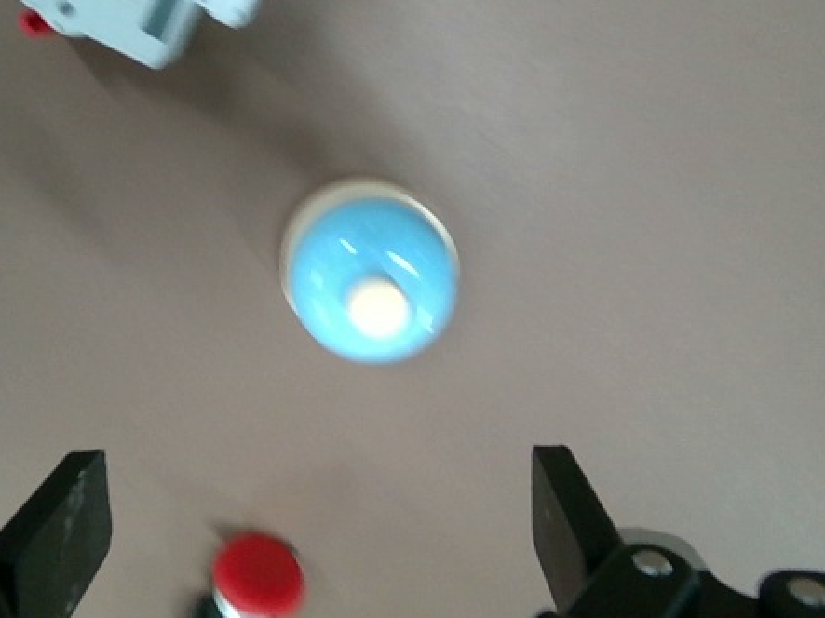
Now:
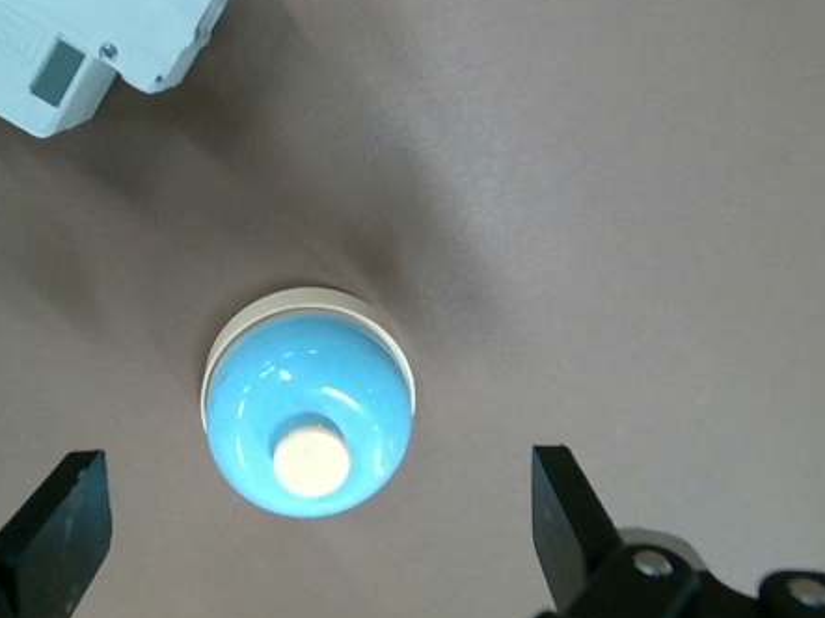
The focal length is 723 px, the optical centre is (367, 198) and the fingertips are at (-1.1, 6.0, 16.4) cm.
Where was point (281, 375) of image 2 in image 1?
[350, 244]
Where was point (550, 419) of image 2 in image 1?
[572, 282]
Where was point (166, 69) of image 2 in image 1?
[245, 5]
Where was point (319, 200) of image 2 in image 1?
[368, 107]
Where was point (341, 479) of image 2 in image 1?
[403, 323]
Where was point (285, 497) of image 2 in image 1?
[359, 340]
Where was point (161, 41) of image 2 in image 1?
out of view
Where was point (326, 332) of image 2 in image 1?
[383, 212]
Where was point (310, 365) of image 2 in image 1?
[371, 237]
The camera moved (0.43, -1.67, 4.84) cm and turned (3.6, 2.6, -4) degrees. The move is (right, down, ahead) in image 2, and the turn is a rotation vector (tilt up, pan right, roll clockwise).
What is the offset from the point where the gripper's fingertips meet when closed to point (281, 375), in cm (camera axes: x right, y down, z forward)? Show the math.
Same point in image 1: (350, 244)
Lens distortion: small
Corrected for the turn = (350, 244) rotated by (-3.6, -2.6, 4) degrees = (312, 288)
Disparity in y = 288 - 375 = -87 px
Pixels from centre = 288 - 198 = 90 px
Depth = (focal length × move down - pixels from centre × move ahead) / disparity = (723 × (-1.67) - 90 × 4.84) / (-87) = (-1207.41 - 435.6) / (-87) = -1643.01 / (-87) = 18.9 cm
Right of the camera = (x - centre x) × depth / focal length = (281 - 367) × 18.9 / 723 = -2.2 cm
Down from the camera = (y - centre y) × depth / focal length = (375 - 198) × 18.9 / 723 = 4.6 cm
Offset = (right, down, depth) - fingertips = (-2.2, 4.6, 18.9) - (-1.1, 6.0, 16.4) = (-1.1, -1.4, 2.5) cm
Would the fingertips close on that exact spot? no
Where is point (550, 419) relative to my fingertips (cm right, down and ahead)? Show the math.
Same point in image 1: (572, 282)
Lens distortion: small
Corrected for the turn = (572, 282) rotated by (-3.6, -2.6, 4) degrees = (531, 340)
Disparity in y = 340 - 419 = -79 px
Pixels from centre = 340 - 198 = 142 px
Depth = (focal length × move down - pixels from centre × move ahead) / disparity = (723 × (-1.67) - 142 × 4.84) / (-79) = (-1207.41 - 687.28) / (-79) = -1894.69 / (-79) = 24.0 cm
Right of the camera = (x - centre x) × depth / focal length = (550 - 367) × 24.0 / 723 = 6.1 cm
Down from the camera = (y - centre y) × depth / focal length = (419 - 198) × 24.0 / 723 = 7.3 cm
Offset = (right, down, depth) - fingertips = (6.1, 7.3, 24.0) - (-1.1, 6.0, 16.4) = (7.2, 1.3, 7.6) cm
Would the fingertips close on that exact spot? no
